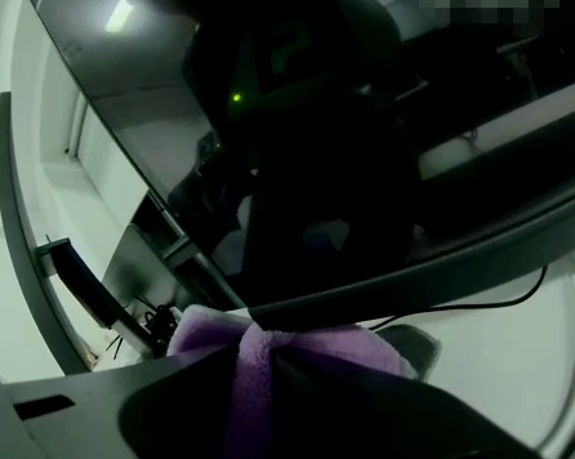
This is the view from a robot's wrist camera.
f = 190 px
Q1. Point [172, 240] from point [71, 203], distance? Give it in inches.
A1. 23.8

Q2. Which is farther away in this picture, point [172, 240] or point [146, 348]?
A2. point [172, 240]

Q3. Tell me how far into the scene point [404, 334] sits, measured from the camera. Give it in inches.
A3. 6.3

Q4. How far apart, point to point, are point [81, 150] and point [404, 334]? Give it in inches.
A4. 55.1

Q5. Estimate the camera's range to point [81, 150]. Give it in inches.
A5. 26.3

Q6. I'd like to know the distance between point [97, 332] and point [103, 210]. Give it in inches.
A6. 41.4

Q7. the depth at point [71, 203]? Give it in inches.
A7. 25.2

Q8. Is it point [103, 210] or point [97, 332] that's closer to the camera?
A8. point [103, 210]

